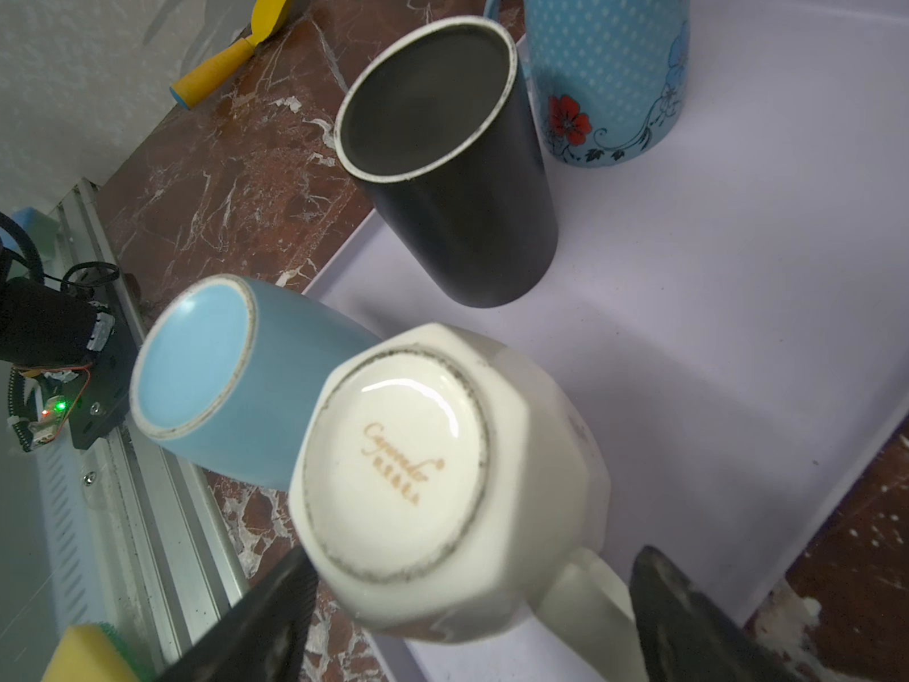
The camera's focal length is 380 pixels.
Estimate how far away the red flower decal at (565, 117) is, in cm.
19.7
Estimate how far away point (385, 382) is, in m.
0.087
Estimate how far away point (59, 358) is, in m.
0.314
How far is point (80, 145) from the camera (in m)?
0.507
